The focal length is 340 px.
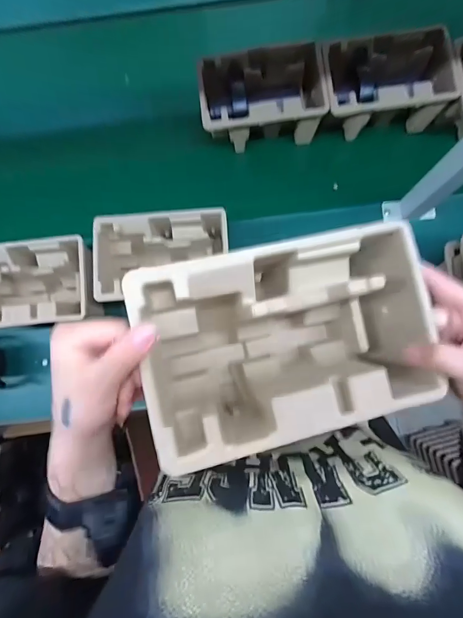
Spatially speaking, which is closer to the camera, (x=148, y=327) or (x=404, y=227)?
(x=148, y=327)

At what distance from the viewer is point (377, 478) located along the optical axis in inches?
9.43

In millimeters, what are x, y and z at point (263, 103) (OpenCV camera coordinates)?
(58, -370, 616)

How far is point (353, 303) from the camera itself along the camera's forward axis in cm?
31.1

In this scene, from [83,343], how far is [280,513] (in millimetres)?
175

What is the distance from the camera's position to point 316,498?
0.764 feet

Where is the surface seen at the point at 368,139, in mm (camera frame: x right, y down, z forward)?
(292, -359, 725)

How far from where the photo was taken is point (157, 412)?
9.03 inches

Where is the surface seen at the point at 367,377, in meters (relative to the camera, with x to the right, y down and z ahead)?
(0.102, 0.052, 0.252)

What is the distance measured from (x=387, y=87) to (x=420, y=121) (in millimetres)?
127

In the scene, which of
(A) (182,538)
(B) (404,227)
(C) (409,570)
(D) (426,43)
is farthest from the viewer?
(D) (426,43)

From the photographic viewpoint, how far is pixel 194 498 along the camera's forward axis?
0.240 meters

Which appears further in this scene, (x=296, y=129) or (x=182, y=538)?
(x=296, y=129)

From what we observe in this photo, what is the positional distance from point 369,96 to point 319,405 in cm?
60.8

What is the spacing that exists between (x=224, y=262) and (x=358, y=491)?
0.186 meters

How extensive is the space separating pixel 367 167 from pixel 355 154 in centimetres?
4.2

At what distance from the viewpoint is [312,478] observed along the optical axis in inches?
9.89

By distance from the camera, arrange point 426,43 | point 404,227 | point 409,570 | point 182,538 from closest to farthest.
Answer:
point 409,570
point 182,538
point 404,227
point 426,43

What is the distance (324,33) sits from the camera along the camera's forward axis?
33.27 inches

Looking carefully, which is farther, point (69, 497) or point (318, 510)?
point (69, 497)

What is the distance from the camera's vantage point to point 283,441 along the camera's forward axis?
0.238 m

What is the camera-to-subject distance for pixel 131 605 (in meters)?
0.187

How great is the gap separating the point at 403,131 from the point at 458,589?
77.7cm
